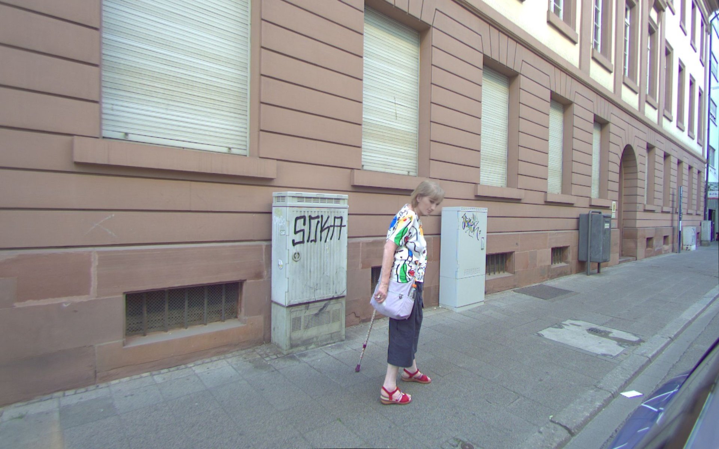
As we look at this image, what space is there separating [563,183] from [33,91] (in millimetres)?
9751

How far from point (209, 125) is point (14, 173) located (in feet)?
5.06

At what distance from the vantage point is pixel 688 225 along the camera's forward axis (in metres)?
17.6

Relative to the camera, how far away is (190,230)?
132 inches

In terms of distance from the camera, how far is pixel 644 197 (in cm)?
1296

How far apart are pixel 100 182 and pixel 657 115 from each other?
1782cm

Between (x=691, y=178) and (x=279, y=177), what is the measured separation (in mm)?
22327

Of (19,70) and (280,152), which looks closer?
(19,70)

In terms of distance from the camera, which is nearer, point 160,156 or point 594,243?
point 160,156

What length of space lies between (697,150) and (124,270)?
82.8 feet

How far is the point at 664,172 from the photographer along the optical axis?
14.6 m

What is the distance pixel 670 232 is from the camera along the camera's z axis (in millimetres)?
15311

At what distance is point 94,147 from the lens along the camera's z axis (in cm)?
284

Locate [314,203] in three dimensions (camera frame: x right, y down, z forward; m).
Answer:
(-0.40, -0.16, 3.74)

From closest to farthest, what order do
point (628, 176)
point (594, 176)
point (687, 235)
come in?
point (594, 176), point (628, 176), point (687, 235)

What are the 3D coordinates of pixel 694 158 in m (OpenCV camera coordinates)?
(16.86, -2.98, 18.46)

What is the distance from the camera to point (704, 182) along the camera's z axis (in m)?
21.1

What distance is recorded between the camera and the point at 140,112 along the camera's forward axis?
10.7 ft

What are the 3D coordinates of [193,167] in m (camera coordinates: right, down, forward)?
(-1.43, -0.46, 3.30)

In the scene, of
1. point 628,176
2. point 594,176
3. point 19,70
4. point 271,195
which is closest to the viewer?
point 19,70

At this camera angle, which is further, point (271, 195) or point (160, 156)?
point (271, 195)

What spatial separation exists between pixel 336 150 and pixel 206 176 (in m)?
1.53

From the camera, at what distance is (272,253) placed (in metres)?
3.79
